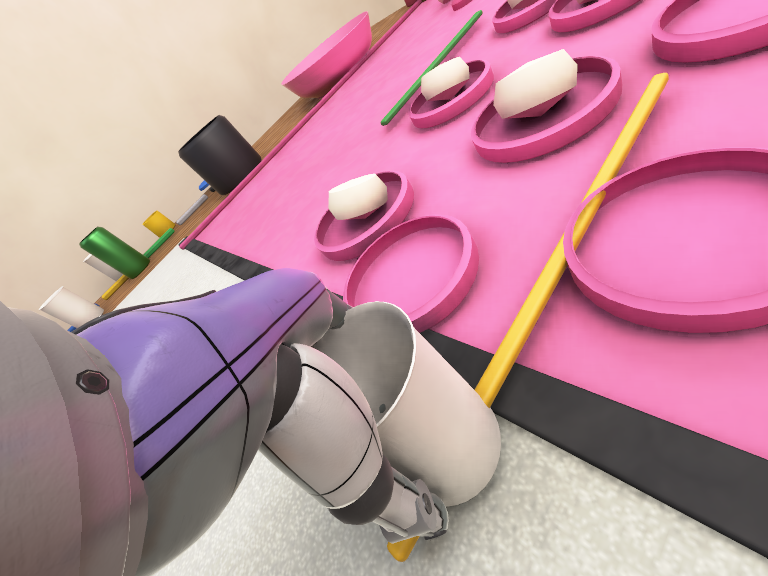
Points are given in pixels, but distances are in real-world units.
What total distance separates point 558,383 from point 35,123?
4.688 feet

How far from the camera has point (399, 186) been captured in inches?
15.40

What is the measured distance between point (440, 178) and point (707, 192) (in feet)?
0.714

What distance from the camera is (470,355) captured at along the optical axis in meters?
0.208

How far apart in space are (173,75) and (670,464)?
1512mm

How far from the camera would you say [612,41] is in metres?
0.342

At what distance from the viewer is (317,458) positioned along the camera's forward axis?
0.087 metres

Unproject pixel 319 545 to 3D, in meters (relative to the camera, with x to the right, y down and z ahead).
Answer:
(-0.036, 0.142, 0.191)

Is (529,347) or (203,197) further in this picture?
(203,197)

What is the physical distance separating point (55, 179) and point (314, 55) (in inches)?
34.37

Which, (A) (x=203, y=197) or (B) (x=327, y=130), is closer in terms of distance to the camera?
(B) (x=327, y=130)

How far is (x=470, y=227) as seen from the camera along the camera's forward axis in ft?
0.941

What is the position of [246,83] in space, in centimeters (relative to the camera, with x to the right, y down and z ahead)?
(-51.3, -76.3, 129.2)

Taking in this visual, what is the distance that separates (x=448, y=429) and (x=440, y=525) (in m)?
0.041

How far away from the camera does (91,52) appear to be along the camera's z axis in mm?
1017

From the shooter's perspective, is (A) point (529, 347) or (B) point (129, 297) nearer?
(A) point (529, 347)

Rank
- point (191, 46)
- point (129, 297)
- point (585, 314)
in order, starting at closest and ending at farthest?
1. point (585, 314)
2. point (129, 297)
3. point (191, 46)

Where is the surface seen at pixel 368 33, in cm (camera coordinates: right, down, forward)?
(-4.3, -70.3, 95.6)

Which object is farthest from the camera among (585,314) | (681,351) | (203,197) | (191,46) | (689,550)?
(191,46)

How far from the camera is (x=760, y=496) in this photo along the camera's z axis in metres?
0.115

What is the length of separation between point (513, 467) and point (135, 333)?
16.5 cm

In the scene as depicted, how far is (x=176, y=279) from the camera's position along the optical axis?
67.1cm

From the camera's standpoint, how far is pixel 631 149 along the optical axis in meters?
0.243
